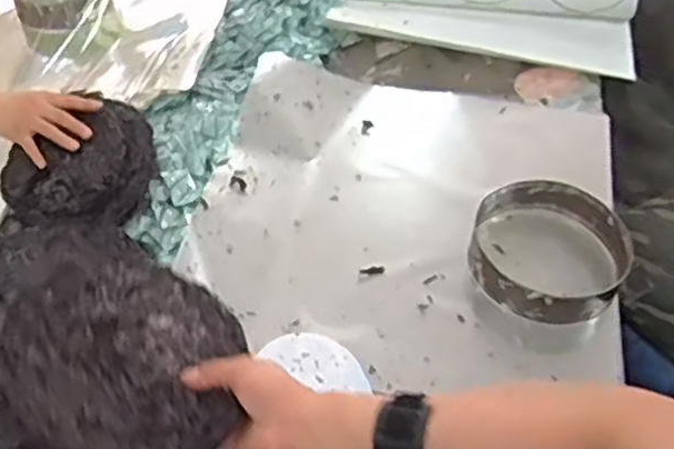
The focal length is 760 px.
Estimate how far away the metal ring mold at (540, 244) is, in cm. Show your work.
Edge pixels: (467, 252), (632, 252)
Physical size ≈ 19.9 cm
Size in pixels = 632 - 467 = 165 px
Depth = focal length × physical size / size in pixels = 760 × 19.9 / 165 = 91.7 cm
